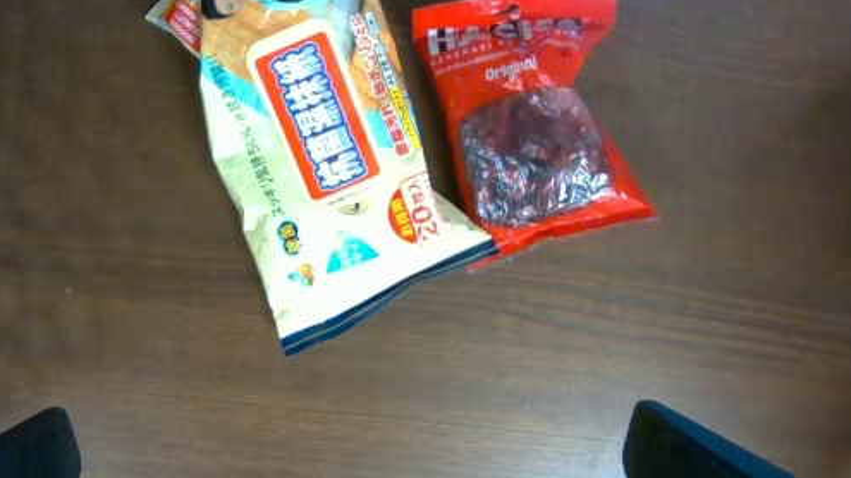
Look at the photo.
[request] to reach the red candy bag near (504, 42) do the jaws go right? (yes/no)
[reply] Yes
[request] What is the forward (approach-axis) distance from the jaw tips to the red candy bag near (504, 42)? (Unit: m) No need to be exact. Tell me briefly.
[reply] 0.27 m from the fingertips.
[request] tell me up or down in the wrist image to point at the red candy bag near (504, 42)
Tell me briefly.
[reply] Move the hand up.
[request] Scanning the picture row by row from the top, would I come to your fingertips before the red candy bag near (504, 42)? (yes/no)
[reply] No.
